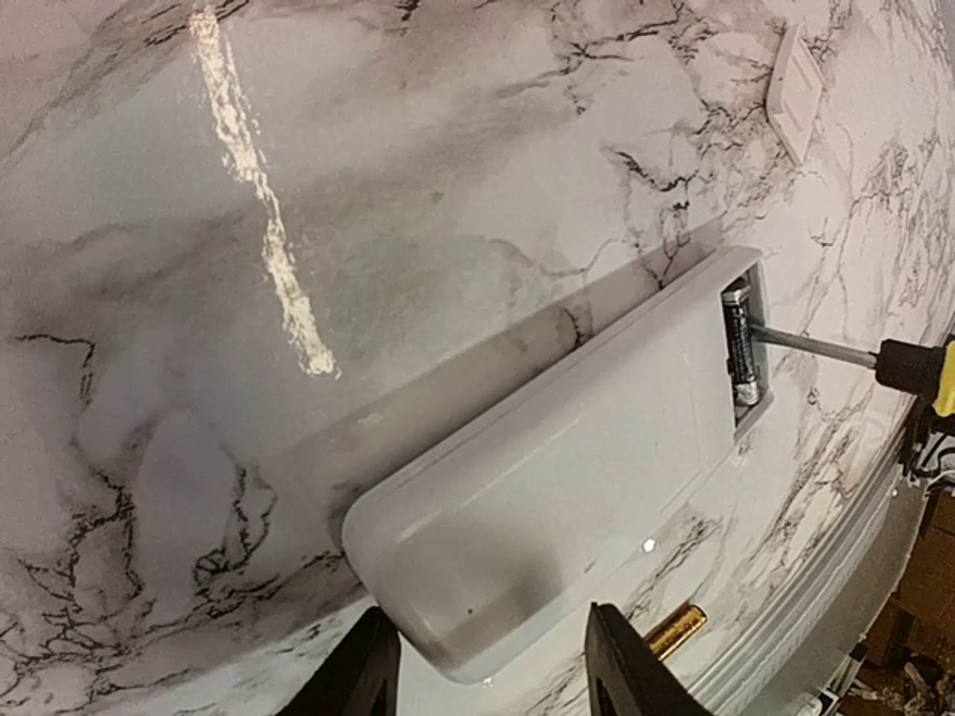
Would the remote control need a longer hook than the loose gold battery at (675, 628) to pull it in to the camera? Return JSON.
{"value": "no"}
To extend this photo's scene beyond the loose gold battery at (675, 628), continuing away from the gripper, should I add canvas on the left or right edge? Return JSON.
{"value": "right"}
